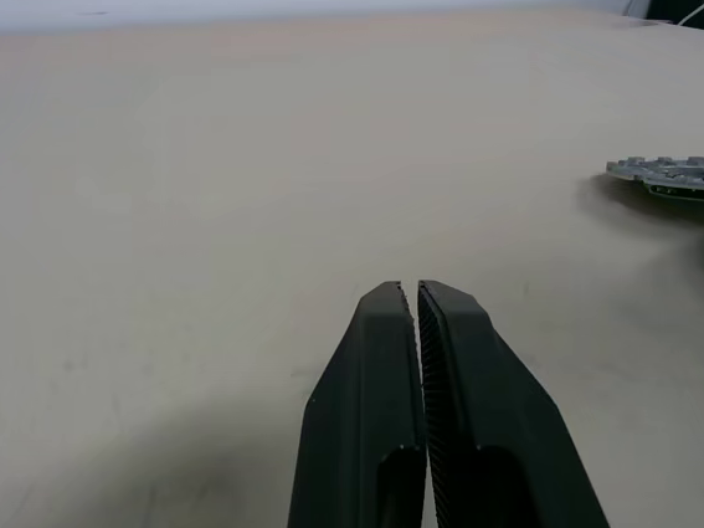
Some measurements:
Work out how far the point at column 534, row 383 is from the camera's viewpoint. I need it in inches. Digits only.
2.7

Work out how far the point at column 652, row 168 is from the camera's viewpoint. I need it in inches. Digits only.
9.1

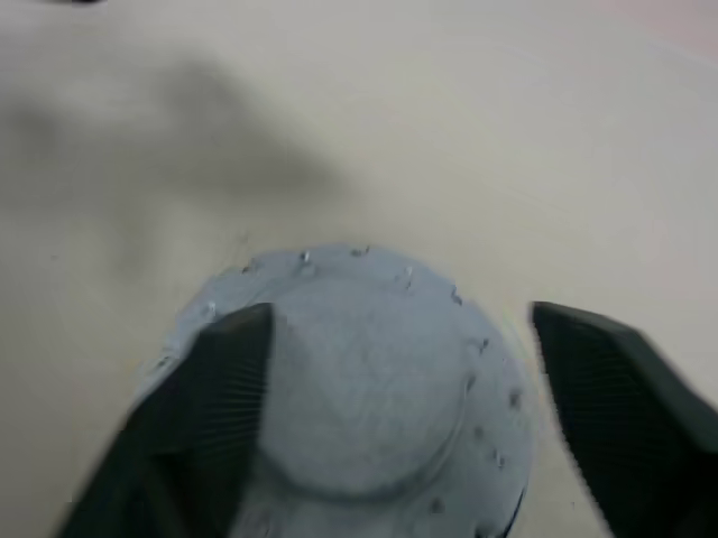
Work out how far the point at column 205, row 398 is from the camera's viewpoint. I need it in inches. Digits only.
2.6

Work out how far the point at column 651, row 353 is from the camera's viewpoint. I need it in inches. Digits only.
2.8

